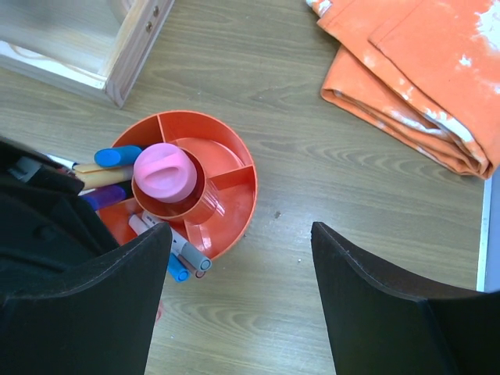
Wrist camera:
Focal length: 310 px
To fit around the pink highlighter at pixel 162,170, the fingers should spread 5 cm.
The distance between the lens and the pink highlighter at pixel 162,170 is 22 cm.
